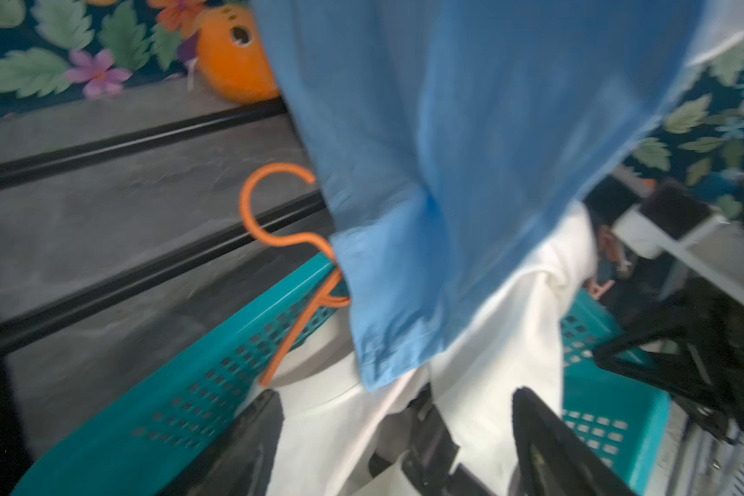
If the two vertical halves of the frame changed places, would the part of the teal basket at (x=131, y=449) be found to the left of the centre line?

no

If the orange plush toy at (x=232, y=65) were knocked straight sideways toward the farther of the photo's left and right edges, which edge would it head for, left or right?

right

